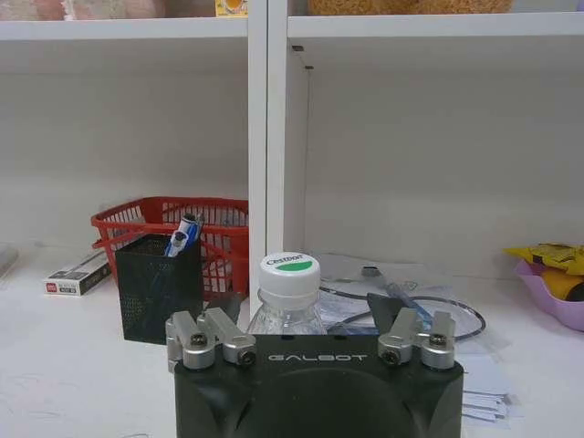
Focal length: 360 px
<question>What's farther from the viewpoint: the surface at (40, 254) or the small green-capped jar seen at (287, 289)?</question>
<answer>The surface at (40, 254)</answer>
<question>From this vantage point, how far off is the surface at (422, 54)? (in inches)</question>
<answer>15.5 in</answer>
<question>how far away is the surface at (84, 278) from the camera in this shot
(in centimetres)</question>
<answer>52.6 cm</answer>
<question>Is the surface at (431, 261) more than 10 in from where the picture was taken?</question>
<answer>Yes</answer>
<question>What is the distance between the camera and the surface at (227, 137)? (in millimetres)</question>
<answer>608 mm</answer>
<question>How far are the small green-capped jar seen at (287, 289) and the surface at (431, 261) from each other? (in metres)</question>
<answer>0.505 m</answer>
